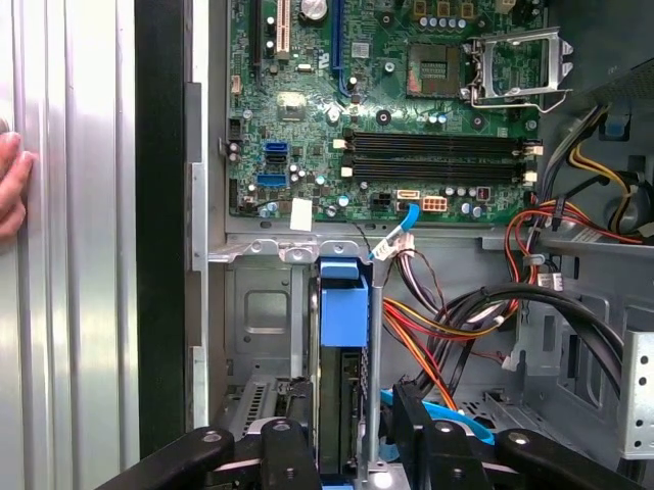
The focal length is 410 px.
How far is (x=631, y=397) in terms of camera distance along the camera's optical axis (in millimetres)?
186

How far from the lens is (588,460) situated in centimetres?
9.6

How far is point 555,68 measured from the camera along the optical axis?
29.8cm

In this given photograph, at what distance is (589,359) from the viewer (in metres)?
0.313

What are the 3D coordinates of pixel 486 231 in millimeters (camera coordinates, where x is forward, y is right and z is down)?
(337, 134, -16)

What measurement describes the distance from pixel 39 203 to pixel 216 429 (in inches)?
12.47

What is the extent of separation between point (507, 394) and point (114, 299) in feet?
1.129

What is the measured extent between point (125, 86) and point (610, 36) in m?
0.352

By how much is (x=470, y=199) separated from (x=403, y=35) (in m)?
0.140

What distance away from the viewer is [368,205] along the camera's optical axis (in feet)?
1.050

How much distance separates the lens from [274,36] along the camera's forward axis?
308mm

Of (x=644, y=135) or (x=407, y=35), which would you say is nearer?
(x=407, y=35)

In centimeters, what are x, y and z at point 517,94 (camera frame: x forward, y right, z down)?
(30.6, 14.6, -11.9)

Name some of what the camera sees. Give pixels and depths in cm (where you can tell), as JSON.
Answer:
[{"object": "disk", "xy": [342, 317], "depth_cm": 18.3}, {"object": "cables", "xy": [450, 327]}, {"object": "rail", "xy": [375, 338], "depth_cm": 19.3}]

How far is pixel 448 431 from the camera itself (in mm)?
107

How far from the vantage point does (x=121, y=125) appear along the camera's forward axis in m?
0.325

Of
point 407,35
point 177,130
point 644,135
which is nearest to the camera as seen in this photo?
point 177,130

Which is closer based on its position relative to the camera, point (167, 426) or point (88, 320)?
point (167, 426)
